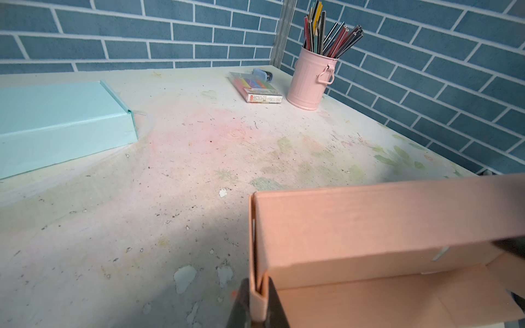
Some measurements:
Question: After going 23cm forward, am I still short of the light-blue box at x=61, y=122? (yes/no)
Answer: no

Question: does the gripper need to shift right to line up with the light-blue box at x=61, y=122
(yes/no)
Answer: no

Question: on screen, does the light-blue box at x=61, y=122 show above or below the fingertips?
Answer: above

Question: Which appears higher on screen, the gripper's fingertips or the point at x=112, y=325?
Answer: the gripper's fingertips

